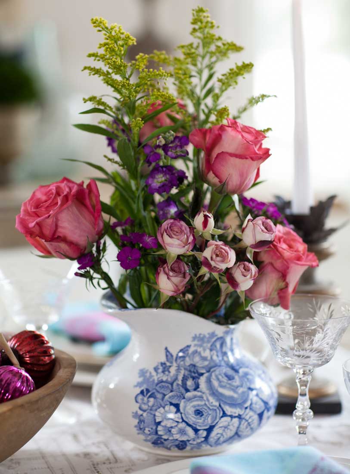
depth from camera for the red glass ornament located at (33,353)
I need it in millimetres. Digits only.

727

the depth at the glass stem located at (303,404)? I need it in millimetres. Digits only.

706

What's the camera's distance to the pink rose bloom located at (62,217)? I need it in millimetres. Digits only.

701

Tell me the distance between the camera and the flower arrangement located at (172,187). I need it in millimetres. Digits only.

714

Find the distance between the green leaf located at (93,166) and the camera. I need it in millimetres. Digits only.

757

